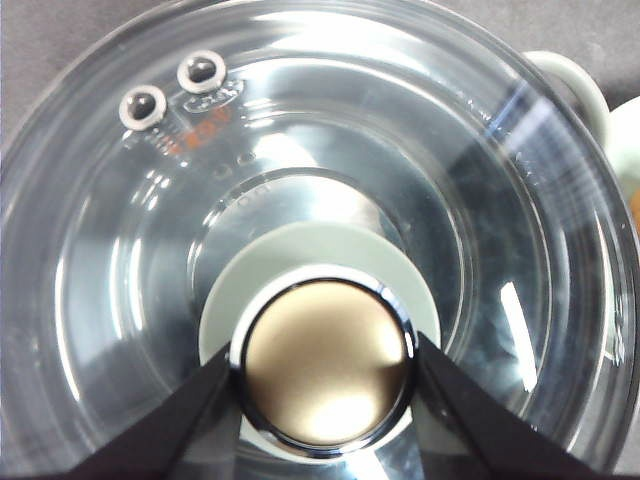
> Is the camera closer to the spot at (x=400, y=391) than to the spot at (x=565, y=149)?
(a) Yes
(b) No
(a) Yes
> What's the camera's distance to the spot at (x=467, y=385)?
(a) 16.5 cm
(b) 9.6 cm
(b) 9.6 cm
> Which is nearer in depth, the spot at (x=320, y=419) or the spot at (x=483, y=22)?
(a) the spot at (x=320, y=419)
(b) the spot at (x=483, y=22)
(a) the spot at (x=320, y=419)
